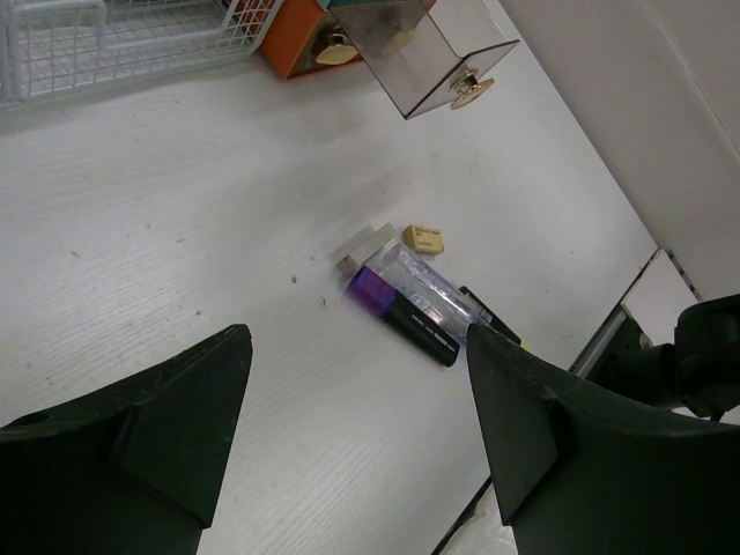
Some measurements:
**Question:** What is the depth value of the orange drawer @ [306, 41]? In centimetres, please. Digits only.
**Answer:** 34.2

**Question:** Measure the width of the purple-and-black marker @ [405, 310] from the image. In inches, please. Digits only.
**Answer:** 0.9

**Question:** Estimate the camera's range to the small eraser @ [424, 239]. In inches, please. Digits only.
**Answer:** 15.2

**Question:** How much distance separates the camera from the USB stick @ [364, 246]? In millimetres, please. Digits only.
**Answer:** 342

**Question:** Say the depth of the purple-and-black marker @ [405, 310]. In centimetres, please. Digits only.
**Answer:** 34.4

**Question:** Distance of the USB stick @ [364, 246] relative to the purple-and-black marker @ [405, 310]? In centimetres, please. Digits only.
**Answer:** 5.7

